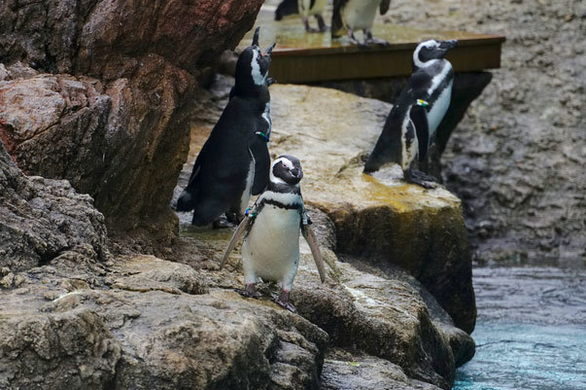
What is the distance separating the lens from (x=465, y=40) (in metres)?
18.3

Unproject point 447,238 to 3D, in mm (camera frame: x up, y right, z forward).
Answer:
(-259, 916, 12619)

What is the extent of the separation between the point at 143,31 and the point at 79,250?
2.21 m

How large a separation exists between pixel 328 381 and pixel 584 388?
9.01 ft

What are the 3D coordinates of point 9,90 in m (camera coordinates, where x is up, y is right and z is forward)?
(0.42, -1.13, 8.51)

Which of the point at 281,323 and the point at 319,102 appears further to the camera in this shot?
the point at 319,102

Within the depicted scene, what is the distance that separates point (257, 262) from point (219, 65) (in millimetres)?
8627

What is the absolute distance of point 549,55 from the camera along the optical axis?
69.2ft

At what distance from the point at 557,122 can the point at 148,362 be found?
14.0m

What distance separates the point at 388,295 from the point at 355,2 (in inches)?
308

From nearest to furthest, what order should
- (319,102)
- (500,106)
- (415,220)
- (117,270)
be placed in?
(117,270) → (415,220) → (319,102) → (500,106)

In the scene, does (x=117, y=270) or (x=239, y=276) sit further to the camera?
(x=239, y=276)

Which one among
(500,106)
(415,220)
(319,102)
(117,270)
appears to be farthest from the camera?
(500,106)

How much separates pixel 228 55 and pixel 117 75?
305 inches

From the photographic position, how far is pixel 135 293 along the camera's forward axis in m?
6.90

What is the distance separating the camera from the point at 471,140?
65.1ft

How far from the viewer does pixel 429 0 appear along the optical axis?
24005mm

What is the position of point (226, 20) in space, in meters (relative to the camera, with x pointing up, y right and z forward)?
(0.80, -0.30, 9.75)

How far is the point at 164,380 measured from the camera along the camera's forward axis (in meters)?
6.06

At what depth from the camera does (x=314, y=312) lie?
887cm

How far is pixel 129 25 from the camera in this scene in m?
9.23

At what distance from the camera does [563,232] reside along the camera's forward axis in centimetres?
1783

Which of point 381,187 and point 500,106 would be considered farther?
point 500,106
